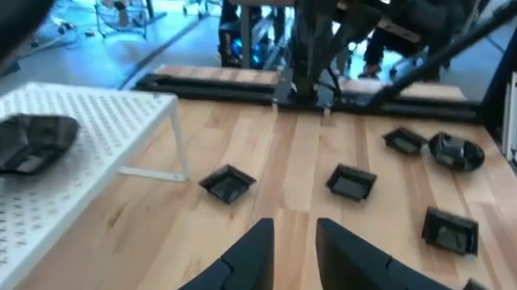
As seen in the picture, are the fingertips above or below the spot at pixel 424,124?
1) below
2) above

1)

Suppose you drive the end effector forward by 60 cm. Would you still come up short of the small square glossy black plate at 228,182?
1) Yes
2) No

2)

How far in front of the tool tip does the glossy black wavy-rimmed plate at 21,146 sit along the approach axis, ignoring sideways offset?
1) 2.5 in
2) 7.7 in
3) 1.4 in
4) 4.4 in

2)

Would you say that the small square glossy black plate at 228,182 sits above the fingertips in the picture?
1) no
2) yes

2)

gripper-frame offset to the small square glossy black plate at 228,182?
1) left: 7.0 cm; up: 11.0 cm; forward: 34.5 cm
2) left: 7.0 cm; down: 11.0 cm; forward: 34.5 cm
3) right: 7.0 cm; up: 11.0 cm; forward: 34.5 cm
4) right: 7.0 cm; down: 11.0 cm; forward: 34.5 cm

2)

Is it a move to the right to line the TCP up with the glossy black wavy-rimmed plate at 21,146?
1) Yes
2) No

2)

